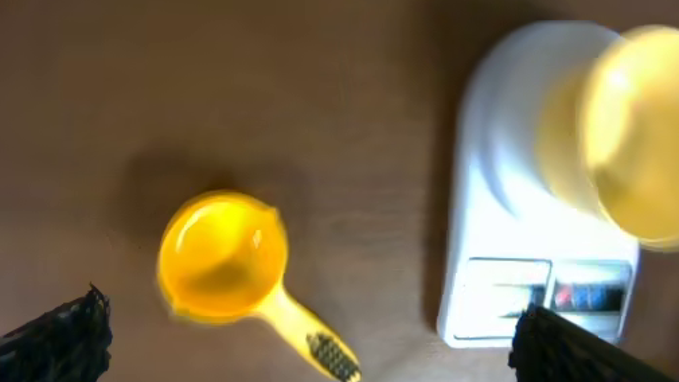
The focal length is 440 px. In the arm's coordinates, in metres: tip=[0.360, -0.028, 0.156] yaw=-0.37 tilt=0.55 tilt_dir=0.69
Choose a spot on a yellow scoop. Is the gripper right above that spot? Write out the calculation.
Yellow scoop: at (225, 246)
Spot straight below the gripper: (237, 234)
Offset right in the image ≈ -0.007 m
Offset up in the image ≈ -0.007 m
Image right, in the arm's axes = (cos(yaw), sin(yaw)) = (cos(-0.37), sin(-0.37)) = (0.932, -0.362)
Image up, in the arm's axes = (-sin(yaw), cos(yaw)) = (0.362, 0.932)
Move = offset right × image right + offset up × image up = -0.007 × (0.932, -0.362) + (-0.007) × (0.362, 0.932) = (-0.009, -0.004) m
New position = tip + move = (0.360, -0.028) + (-0.009, -0.004) = (0.351, -0.032) m
Length of the move = √((-0.009)² + (-0.004)²) = 0.010 m
Lined up (within 0.02 m)? 0.010 < 0.02, so yes
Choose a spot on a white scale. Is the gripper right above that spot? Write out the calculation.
White scale: at (535, 252)
Spot straight below the gripper: (237, 234)
Offset right in the image ≈ 0.197 m
Offset up in the image ≈ -0.015 m
Image right, in the arm's axes = (cos(yaw), sin(yaw)) = (cos(-0.37), sin(-0.37)) = (0.932, -0.362)
Image up, in the arm's axes = (-sin(yaw), cos(yaw)) = (0.362, 0.932)
Move = offset right × image right + offset up × image up = 0.197 × (0.932, -0.362) + (-0.015) × (0.362, 0.932) = (0.178, -0.085) m
New position = tip + move = (0.360, -0.028) + (0.178, -0.085) = (0.538, -0.113) m
Length of the move = √(0.178² + (-0.085)²) = 0.197 m
Lined up (within 0.02 m)? 0.197 ≥ 0.02, so no
